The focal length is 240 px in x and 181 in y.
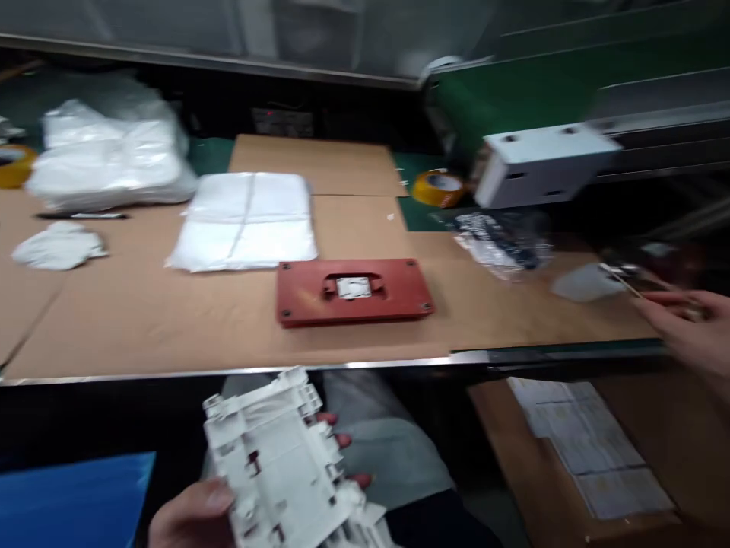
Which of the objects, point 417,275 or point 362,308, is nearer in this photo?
point 362,308

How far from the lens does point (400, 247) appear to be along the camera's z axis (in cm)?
46.2

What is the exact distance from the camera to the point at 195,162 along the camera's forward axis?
1.648 ft

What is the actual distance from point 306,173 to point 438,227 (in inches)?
13.42

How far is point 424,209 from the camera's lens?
549mm

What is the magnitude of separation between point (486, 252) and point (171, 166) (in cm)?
63.2

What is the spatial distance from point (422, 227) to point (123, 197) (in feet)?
1.802

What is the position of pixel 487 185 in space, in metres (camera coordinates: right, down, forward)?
(0.147, -0.141, 0.305)

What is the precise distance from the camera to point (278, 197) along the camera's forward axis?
0.478 m

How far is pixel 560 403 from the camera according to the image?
0.713 m

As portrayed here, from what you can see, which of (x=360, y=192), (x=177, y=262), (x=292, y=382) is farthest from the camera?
(x=360, y=192)

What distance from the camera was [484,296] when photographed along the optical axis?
431 millimetres

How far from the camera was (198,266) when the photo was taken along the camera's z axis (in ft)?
1.173

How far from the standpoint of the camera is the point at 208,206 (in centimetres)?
42.4

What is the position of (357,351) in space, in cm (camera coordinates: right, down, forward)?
(-1.1, 14.5, 34.3)

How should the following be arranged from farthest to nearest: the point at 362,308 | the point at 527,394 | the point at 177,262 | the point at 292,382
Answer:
the point at 527,394
the point at 177,262
the point at 362,308
the point at 292,382

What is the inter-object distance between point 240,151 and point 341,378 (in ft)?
2.338

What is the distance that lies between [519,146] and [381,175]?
1.276 ft

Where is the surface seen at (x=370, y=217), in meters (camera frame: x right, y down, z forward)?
(0.010, -0.156, 0.504)

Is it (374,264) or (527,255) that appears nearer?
(374,264)

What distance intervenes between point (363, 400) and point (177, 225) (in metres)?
0.519

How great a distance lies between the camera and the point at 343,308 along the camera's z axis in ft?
1.042

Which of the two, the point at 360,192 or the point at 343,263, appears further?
the point at 360,192
